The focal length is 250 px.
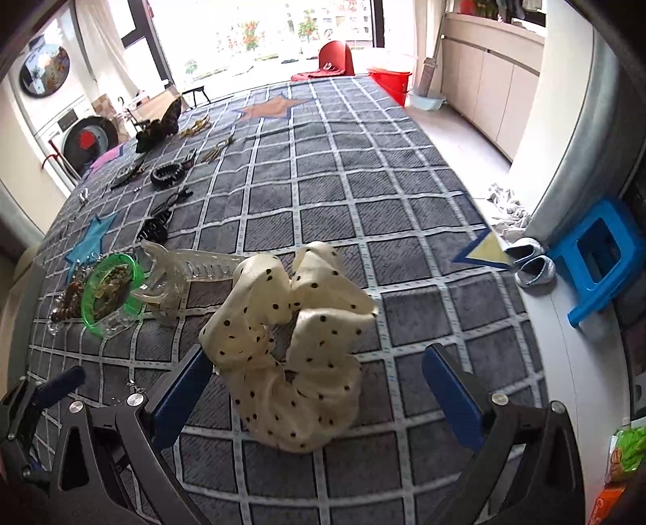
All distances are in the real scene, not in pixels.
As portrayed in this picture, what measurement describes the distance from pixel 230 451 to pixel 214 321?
7.8 centimetres

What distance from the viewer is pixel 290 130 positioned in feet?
0.871

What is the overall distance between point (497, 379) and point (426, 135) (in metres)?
0.264

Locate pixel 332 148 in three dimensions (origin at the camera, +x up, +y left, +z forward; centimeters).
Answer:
(13.1, -1.7, 23.2)

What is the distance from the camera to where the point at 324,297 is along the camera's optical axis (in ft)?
0.331

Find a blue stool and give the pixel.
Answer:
(598, 259)

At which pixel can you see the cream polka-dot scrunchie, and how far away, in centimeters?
(307,388), 10.0 centimeters

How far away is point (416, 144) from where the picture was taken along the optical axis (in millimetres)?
227

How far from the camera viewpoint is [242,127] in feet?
0.972

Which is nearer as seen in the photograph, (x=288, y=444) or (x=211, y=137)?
(x=288, y=444)

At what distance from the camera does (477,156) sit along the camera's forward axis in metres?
1.083

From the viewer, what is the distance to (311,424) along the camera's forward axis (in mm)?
96

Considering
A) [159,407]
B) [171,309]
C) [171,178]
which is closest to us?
[159,407]

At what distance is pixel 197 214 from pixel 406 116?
0.285 metres

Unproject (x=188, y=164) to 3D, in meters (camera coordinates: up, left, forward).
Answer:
(0.138, 0.158, 0.258)

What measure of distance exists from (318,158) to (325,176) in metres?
0.033

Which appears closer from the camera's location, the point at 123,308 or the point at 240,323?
the point at 240,323

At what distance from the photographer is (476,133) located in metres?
1.223

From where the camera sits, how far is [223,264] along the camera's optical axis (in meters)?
0.159
